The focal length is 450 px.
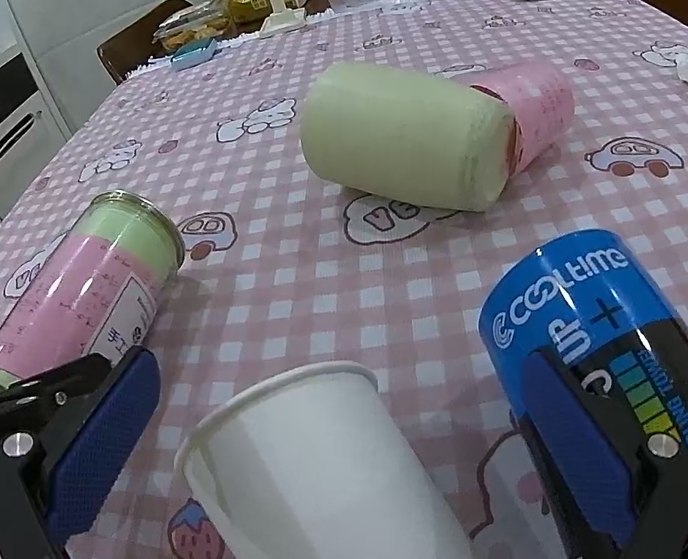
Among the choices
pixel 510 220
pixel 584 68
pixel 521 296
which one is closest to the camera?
pixel 521 296

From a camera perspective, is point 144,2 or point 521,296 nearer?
point 521,296

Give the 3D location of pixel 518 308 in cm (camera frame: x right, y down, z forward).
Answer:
(5.5, 1.0, 13.5)

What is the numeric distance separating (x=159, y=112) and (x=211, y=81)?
0.082 meters

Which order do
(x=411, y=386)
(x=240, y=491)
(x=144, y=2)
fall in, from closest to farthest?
(x=240, y=491)
(x=411, y=386)
(x=144, y=2)

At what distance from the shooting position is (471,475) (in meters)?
0.156

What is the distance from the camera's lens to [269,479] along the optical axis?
4.27 inches

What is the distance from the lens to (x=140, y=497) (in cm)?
17.5

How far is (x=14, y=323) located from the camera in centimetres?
17.1

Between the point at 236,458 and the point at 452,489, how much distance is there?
0.086 m

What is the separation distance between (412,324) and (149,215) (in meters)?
0.149

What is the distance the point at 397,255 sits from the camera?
24.3cm

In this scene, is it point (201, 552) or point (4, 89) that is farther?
point (4, 89)

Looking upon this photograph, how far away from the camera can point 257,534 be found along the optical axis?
10.5 centimetres

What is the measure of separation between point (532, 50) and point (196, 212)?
355mm

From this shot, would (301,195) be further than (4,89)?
No

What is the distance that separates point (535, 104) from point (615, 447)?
21.5cm

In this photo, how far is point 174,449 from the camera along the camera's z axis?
0.625 feet

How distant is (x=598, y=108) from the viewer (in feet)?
0.963

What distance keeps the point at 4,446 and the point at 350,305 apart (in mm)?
178

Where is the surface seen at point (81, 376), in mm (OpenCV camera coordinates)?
(-107, 43, 162)

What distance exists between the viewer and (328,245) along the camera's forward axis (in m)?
0.262

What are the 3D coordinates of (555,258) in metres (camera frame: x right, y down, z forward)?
(0.067, -0.005, 0.132)
